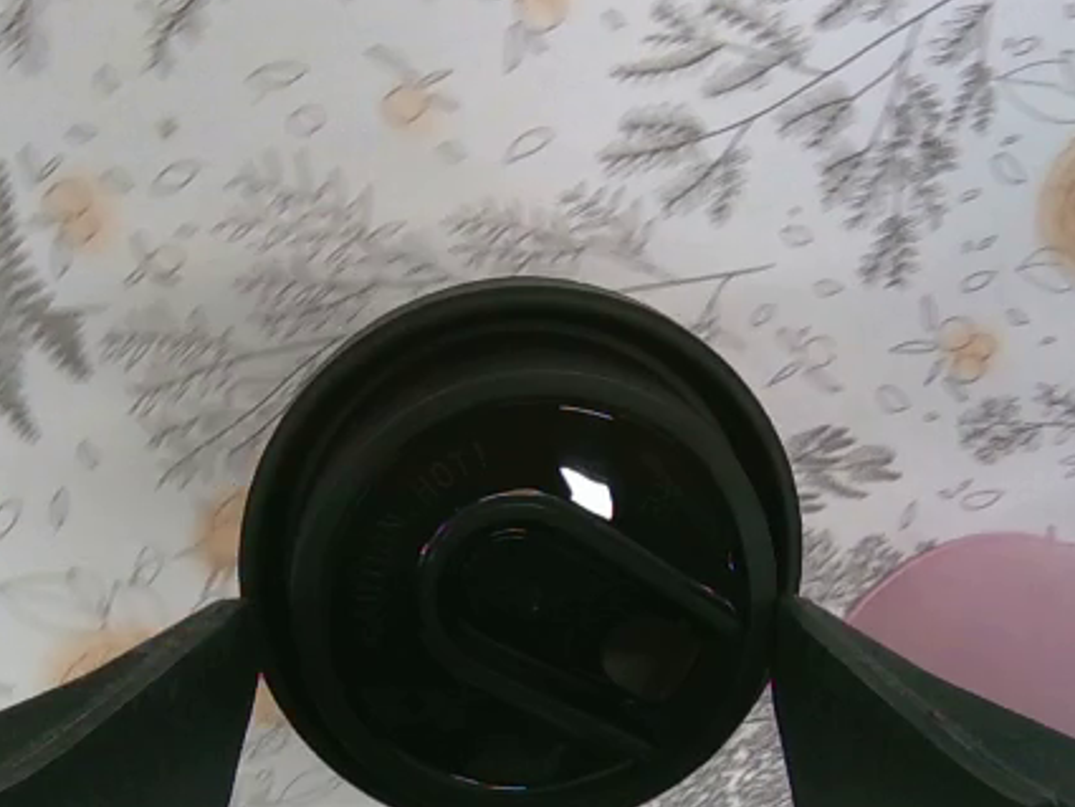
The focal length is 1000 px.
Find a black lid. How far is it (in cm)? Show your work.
Position in the image: (522, 524)
Edge pixels: (256, 474), (770, 636)
Span in pixels = sqrt((770 - 256)**2 + (636 - 474)**2) = 539 px
Real span ~ 8.0 cm
Depth = focal length * real span / span in pixels = 1000 * 8.0 / 539 = 14.8 cm
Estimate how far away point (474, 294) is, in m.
0.143
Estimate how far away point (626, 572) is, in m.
0.141
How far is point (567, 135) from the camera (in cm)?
23.1
